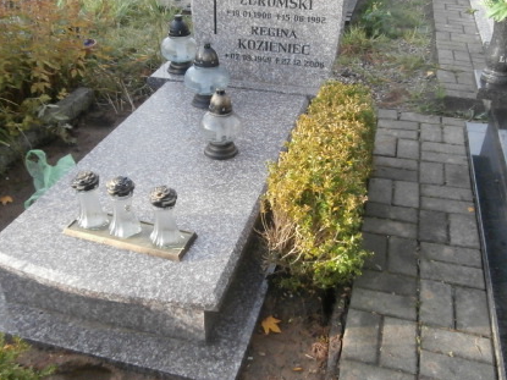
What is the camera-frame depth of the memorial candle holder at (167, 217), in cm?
164.9
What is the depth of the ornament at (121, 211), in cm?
159.9
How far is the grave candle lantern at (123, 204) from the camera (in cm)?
159.9
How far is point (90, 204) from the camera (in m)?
1.65
